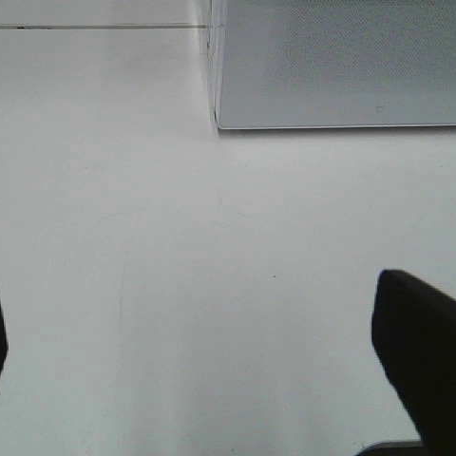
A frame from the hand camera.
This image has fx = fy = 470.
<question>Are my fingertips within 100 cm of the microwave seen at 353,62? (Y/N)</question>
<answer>Y</answer>
